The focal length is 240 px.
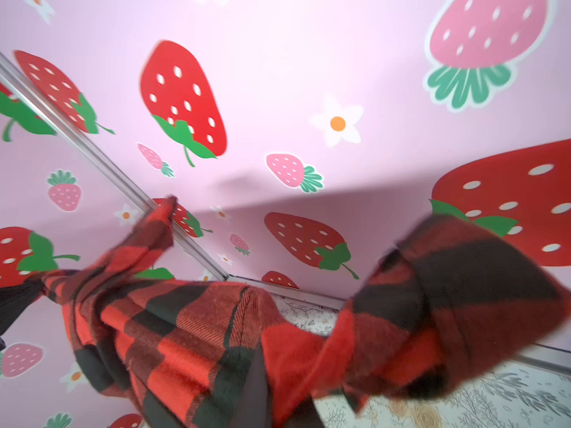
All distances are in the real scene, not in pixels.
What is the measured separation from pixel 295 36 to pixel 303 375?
0.879ft

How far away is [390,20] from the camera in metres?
0.199

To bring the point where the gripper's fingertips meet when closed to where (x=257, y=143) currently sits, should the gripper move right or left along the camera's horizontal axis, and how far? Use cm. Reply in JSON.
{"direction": "left", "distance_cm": 3.9}

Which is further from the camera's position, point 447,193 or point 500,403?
point 500,403

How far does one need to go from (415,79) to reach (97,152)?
74.1 cm

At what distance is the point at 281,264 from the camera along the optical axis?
0.629 m

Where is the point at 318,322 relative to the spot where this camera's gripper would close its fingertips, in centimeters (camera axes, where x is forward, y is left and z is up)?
(48.9, -8.1, -19.4)

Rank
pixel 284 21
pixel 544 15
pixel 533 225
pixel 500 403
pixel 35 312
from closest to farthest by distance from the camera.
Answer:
pixel 544 15
pixel 284 21
pixel 533 225
pixel 500 403
pixel 35 312

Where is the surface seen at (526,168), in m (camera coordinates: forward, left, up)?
(0.235, -0.228, 0.041)

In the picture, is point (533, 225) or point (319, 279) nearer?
point (533, 225)

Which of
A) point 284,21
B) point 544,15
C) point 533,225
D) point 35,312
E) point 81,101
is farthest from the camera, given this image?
point 35,312

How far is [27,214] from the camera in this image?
1.771ft

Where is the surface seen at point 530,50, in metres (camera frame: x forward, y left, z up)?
(0.179, -0.178, 0.111)

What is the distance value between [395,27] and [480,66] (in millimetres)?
74

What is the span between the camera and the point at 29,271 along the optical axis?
0.540m

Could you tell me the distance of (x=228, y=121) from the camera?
0.359 metres

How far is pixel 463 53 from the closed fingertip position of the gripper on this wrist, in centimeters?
24.5

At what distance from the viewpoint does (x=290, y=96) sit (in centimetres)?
28.6

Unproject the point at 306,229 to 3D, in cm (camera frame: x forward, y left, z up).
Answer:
(47.1, -4.0, -2.8)

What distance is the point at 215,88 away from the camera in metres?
0.326

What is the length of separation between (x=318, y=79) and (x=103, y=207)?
67.6 cm

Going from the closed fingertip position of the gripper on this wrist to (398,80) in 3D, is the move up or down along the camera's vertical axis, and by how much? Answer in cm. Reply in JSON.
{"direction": "up", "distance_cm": 16.6}

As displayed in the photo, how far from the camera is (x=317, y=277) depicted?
59.2 centimetres

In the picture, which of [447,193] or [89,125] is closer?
[447,193]

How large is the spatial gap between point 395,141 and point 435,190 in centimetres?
7.9

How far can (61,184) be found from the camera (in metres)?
0.584

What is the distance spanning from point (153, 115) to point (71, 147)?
0.357 m
